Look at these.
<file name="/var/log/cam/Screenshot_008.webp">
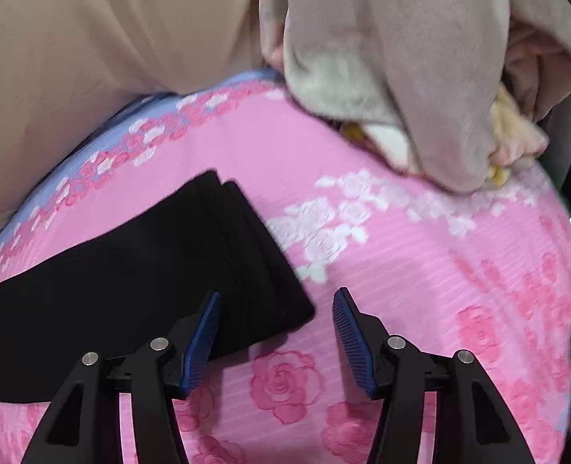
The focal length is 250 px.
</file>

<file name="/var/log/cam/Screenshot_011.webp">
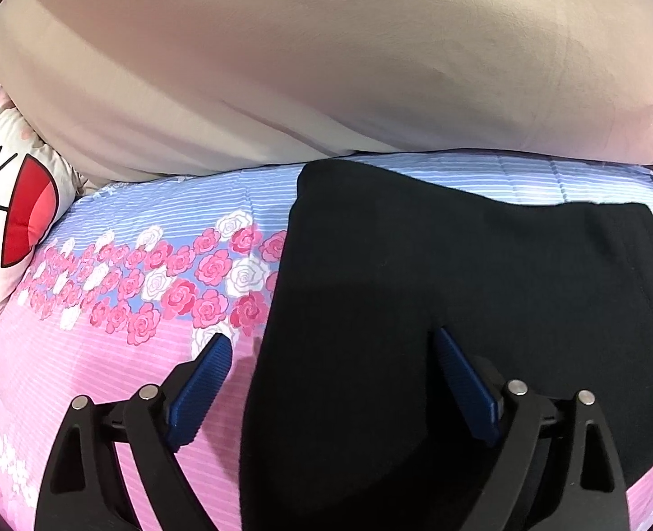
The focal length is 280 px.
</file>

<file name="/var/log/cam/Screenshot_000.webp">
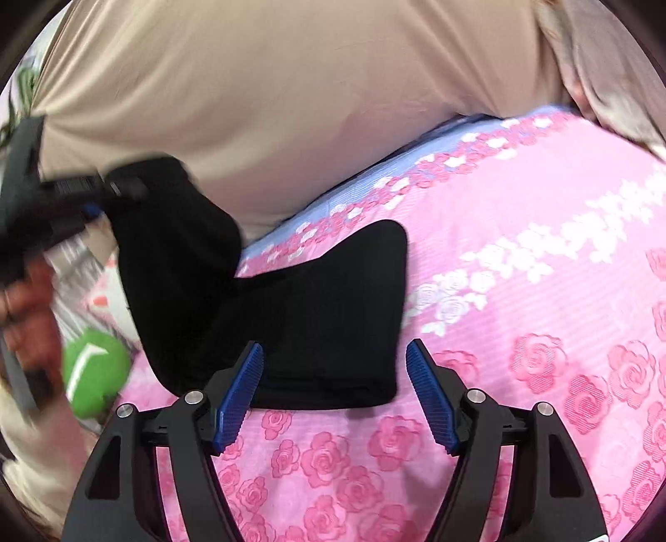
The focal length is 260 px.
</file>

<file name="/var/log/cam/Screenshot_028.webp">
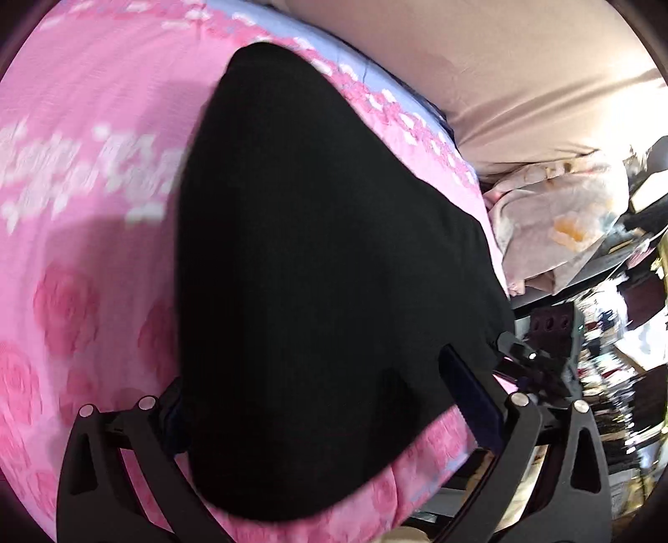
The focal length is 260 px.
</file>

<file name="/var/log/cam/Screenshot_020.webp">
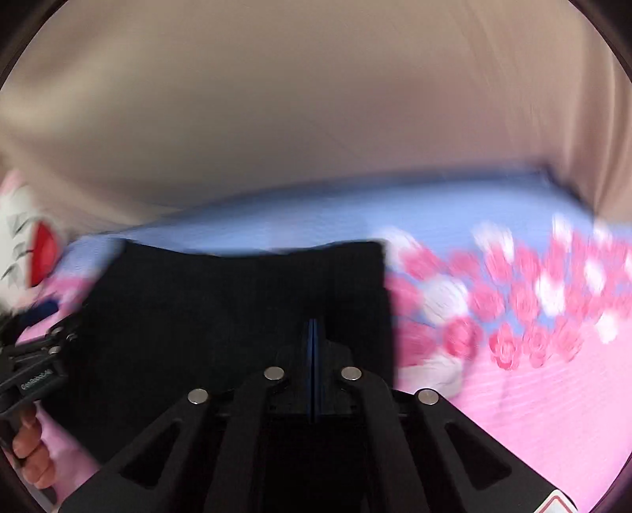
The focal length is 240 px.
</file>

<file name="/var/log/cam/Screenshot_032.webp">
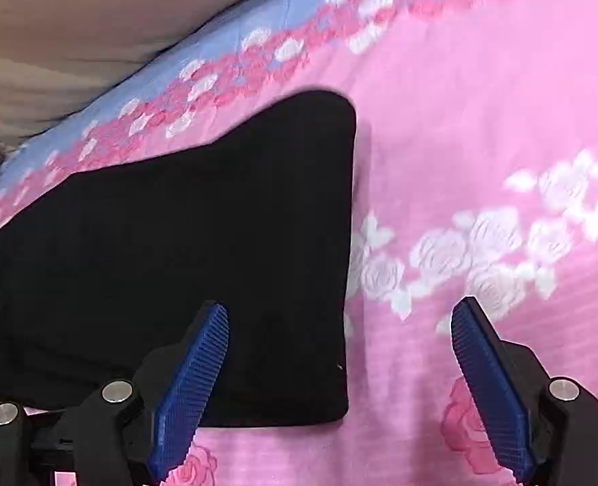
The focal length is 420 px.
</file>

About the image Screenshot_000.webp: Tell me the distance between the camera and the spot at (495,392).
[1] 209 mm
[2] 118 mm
2
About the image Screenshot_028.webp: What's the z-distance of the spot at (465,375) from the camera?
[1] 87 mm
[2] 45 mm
1
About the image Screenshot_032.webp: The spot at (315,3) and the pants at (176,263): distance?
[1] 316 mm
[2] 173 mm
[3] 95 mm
1
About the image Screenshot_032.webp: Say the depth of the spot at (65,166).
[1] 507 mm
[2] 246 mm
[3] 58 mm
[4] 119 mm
1
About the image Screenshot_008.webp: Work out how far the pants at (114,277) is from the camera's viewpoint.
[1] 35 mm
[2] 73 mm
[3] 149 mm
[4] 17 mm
3
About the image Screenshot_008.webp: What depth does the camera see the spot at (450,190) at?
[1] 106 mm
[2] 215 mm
2
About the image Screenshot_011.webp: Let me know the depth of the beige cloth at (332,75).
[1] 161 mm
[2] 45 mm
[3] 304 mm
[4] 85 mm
1
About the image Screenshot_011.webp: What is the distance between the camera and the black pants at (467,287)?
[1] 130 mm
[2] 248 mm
1
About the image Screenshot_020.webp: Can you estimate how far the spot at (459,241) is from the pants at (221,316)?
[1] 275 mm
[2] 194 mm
2
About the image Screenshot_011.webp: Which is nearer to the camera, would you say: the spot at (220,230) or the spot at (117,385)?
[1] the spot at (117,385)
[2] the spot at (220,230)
1
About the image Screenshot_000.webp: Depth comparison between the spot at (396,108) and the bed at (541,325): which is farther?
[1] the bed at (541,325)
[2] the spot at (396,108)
2
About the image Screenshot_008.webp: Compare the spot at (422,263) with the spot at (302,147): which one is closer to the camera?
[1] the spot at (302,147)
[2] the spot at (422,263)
2
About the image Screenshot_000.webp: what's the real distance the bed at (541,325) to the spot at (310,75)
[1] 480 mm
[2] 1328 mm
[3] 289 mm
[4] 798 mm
1
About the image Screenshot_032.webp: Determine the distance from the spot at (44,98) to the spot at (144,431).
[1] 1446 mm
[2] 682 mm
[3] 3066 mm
2
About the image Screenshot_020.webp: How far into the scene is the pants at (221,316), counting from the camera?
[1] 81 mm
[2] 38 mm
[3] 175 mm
3
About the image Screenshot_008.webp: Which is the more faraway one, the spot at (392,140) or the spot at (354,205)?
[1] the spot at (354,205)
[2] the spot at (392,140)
2
